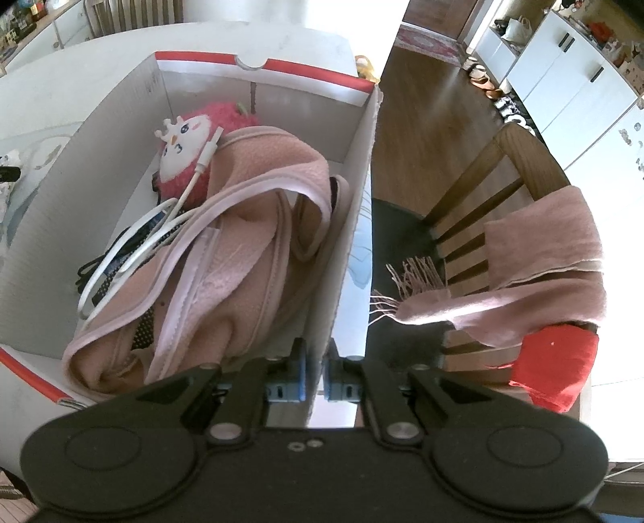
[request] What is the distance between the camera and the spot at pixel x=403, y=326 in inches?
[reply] 23.0 inches
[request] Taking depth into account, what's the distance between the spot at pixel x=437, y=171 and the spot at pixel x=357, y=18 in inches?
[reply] 32.3 inches
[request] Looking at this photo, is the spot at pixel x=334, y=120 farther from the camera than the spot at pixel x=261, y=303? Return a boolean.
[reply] true
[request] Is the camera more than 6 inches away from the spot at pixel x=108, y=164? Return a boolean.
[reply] true
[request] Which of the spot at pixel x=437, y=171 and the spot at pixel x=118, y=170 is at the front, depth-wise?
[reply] the spot at pixel x=118, y=170
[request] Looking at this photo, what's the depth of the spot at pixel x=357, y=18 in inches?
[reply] 34.8 inches
